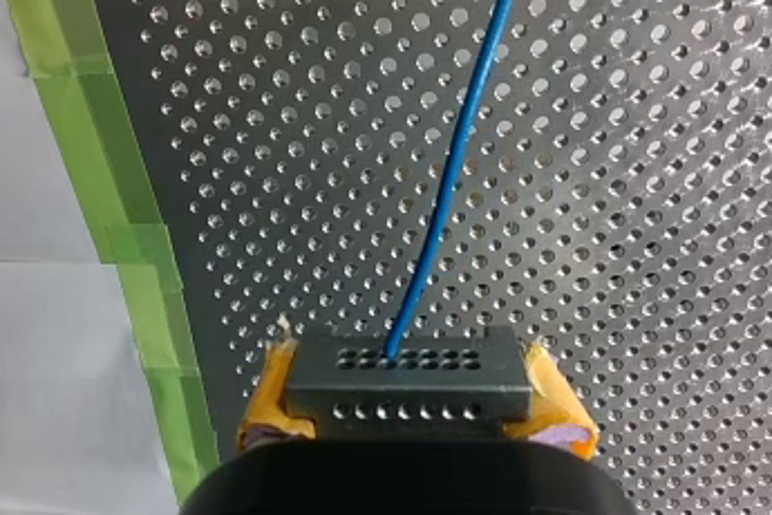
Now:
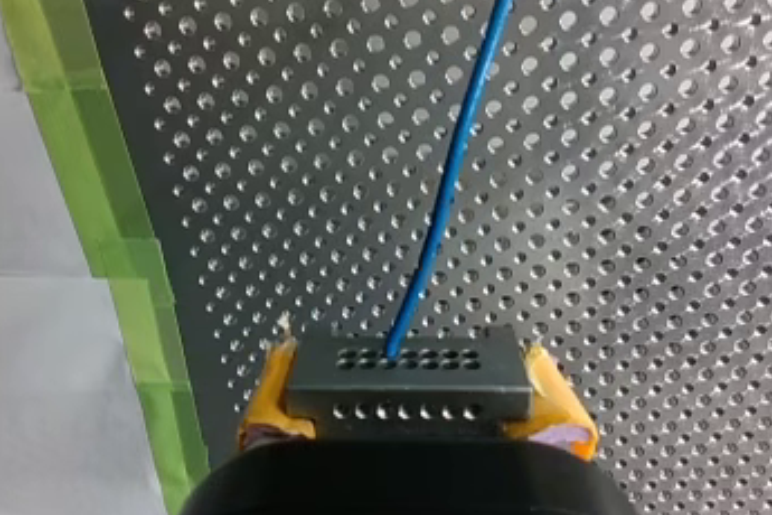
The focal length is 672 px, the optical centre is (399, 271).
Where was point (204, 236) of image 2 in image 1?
[212, 222]
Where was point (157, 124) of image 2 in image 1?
[164, 109]
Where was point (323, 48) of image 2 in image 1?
[330, 31]
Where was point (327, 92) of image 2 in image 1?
[335, 76]
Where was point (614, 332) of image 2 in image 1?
[623, 317]
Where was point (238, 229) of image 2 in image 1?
[245, 215]
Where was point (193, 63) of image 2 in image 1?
[200, 47]
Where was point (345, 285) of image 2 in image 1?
[353, 271]
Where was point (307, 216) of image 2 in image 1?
[315, 201]
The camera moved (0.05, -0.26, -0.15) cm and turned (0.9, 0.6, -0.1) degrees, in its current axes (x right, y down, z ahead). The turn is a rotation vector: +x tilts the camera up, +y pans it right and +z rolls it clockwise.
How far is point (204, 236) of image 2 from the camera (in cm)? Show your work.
In image 1: (212, 222)
Lens distortion: small
With the camera's turn undone = (212, 222) rotated by (-0.9, -0.6, 0.1) degrees = (205, 232)
Disparity in y = 232 - 236 = -4 px, too small to triangulate
Estimated depth ≈ 42.2 cm
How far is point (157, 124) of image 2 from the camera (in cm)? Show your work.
In image 1: (164, 109)
Lens distortion: small
With the camera's turn undone = (164, 109) rotated by (-0.9, -0.6, 0.1) degrees = (157, 119)
Disparity in y = 119 - 124 = -5 px, too small to triangulate
Estimated depth ≈ 39.1 cm
